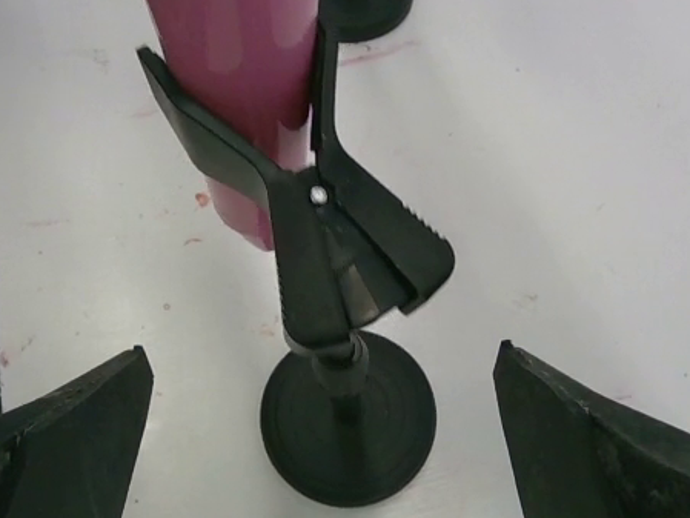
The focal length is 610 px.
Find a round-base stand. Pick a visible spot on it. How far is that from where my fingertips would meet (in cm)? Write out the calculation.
Where the fingertips would meet: at (322, 364), depth: about 14.9 cm
Round-base stand: at (348, 454), depth: about 35.9 cm
Ahead = object depth - fingertip depth = 35.9 - 14.9 = 21.0 cm
Right of the fingertips: about 0.7 cm
Down from the fingertips: about 8.1 cm
Distance = sqrt(ahead^2 + right^2 + down^2) = sqrt(21.0^2 + 0.7^2 + 8.1^2) = 22.5 cm
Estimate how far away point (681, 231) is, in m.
0.429
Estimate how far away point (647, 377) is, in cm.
38.9
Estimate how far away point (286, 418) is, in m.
0.371
